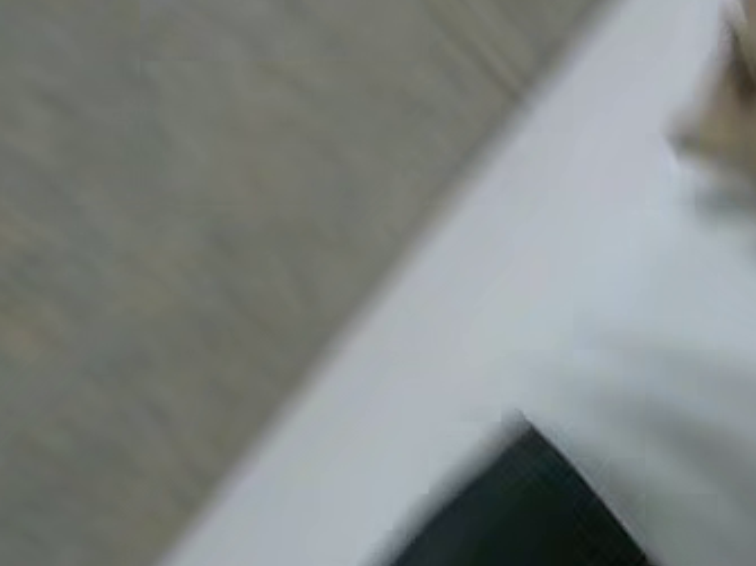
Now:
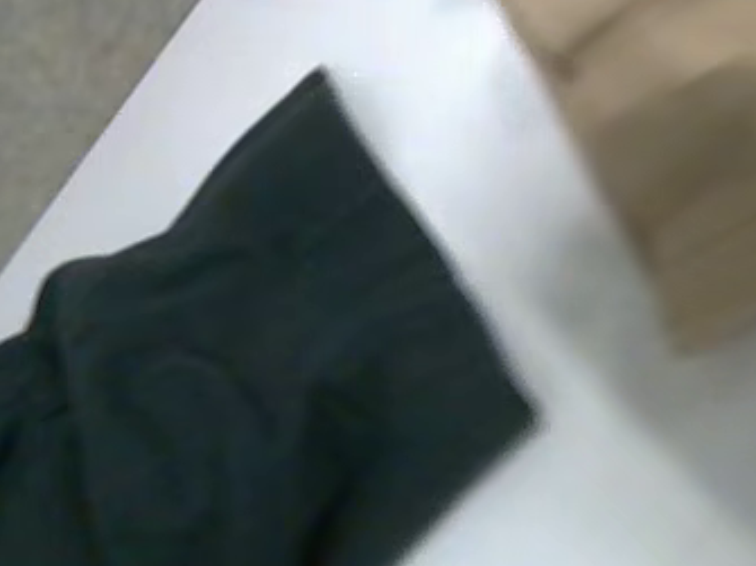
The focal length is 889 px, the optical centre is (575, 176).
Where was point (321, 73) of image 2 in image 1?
[524, 417]
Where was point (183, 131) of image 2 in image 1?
[324, 494]
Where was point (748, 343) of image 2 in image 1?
out of view
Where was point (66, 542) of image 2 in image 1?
out of view
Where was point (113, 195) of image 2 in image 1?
out of view
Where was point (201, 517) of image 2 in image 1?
out of view
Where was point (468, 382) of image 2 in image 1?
out of view
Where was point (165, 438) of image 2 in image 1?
out of view
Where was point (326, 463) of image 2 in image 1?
out of view
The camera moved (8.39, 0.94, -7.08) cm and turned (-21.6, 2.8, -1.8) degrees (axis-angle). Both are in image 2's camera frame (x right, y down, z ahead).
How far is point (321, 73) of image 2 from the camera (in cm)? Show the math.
In image 1: (524, 417)
Lens distortion: small
Without the rotation = (524, 417) rotated by (21.6, -2.8, 1.8) degrees = (480, 74)
Parallax in x = 480 − 321 = 159 px
Pixels from centre = 480 − 575 = -95 px
Depth = (focal length × move right − pixels from centre × move ahead) ÷ parallax = (889 × 8.39 − (-95) × (-7.08)) ÷ 159 = (7458.71 − 672.6) ÷ 159 = 6786.11 ÷ 159 = 42.7 cm
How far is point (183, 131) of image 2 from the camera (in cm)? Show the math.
In image 1: (324, 494)
Lens distortion: small
Without the rotation = (324, 494) rotated by (21.6, -2.8, 1.8) degrees = (287, 140)
Parallax in x = 287 − 183 = 104 px
Pixels from centre = 287 − 575 = -288 px
Depth = (focal length × move right − pixels from centre × move ahead) ÷ parallax = (889 × 8.39 − (-288) × (-7.08)) ÷ 104 = (7458.71 − 2039.04) ÷ 104 = 5419.67 ÷ 104 = 52.1 cm
